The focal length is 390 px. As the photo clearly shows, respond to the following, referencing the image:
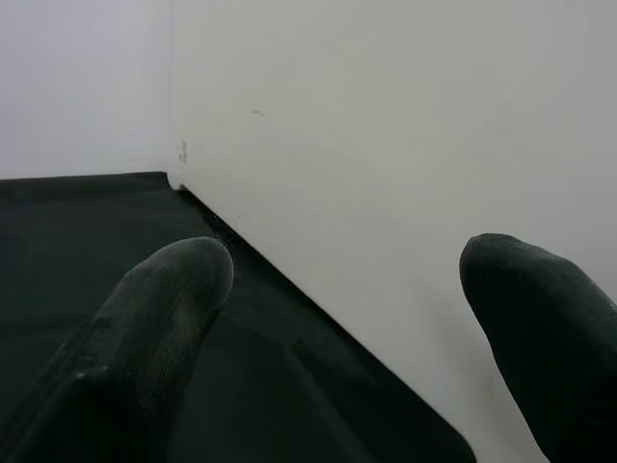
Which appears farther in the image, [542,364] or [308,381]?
[308,381]

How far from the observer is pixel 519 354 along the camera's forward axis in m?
0.075

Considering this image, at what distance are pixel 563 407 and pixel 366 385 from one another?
0.236 m

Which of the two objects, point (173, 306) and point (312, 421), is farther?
point (312, 421)

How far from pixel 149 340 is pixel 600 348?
0.069 metres

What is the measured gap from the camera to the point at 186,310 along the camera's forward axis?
73 millimetres

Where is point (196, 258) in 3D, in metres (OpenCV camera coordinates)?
(-0.024, 0.006, 0.083)

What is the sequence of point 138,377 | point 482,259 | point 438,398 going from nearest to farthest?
point 138,377, point 482,259, point 438,398

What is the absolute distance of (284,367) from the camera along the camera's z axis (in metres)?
0.299

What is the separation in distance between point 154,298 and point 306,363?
255mm

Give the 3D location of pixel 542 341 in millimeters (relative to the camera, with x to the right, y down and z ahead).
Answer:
(40, 19, 68)

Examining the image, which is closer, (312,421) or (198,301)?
(198,301)

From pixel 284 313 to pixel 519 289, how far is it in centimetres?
28.1

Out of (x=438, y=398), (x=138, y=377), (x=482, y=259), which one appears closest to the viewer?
(x=138, y=377)

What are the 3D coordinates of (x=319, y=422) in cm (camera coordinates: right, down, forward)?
(0.5, 13.0, 26.6)

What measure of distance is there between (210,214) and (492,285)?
16.89 inches

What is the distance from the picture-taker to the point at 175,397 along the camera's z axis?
6.8cm

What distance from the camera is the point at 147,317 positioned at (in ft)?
0.209

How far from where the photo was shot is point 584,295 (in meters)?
0.067

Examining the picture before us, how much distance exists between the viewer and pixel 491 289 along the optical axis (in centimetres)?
8.6

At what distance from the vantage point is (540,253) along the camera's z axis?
0.081 metres

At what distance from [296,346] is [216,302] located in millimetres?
241

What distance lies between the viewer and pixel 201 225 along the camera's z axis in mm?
457
